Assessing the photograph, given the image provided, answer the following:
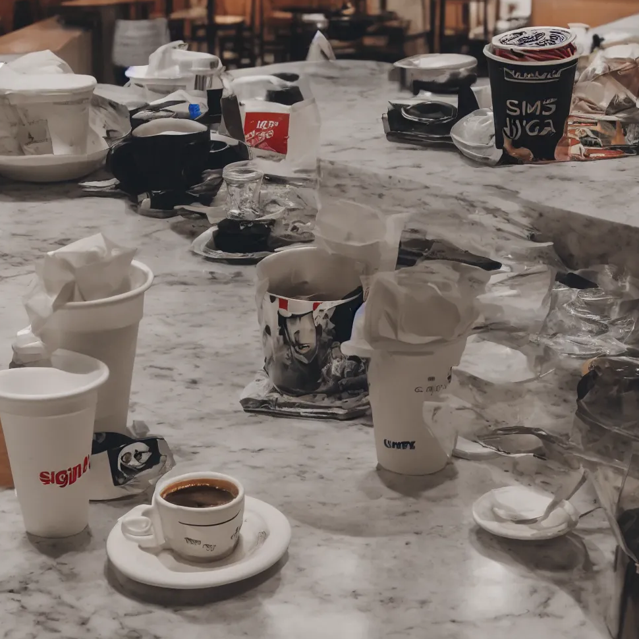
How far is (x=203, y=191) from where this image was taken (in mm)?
1695

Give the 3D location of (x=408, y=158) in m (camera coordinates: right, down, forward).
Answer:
(0.13, -0.24, 1.42)

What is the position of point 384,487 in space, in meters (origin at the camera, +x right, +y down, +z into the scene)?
(0.06, 0.15, 0.86)

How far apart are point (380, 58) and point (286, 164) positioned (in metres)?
4.54

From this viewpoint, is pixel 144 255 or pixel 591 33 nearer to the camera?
pixel 144 255

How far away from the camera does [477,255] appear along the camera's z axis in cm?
127

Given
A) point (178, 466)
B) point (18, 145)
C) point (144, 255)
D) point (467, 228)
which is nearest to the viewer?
point (178, 466)

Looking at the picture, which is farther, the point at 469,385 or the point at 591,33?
the point at 591,33

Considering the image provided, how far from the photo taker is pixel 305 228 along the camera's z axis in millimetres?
1537

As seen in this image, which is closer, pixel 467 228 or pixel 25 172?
pixel 467 228

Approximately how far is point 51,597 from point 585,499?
17.9 inches

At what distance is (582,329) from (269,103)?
89 cm

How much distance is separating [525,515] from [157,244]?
37.2 inches

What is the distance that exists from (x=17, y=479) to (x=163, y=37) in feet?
8.99

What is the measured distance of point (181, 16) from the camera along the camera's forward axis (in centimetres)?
597

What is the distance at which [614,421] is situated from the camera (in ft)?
2.68

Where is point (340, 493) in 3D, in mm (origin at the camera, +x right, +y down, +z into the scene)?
(19, 159, 855)

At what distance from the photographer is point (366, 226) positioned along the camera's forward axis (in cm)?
102

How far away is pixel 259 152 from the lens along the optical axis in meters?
1.77

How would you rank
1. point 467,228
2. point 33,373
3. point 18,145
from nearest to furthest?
point 33,373 → point 467,228 → point 18,145

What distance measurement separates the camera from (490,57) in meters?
1.23

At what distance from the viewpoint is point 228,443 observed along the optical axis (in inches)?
37.2

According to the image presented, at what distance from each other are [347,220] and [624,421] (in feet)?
1.21
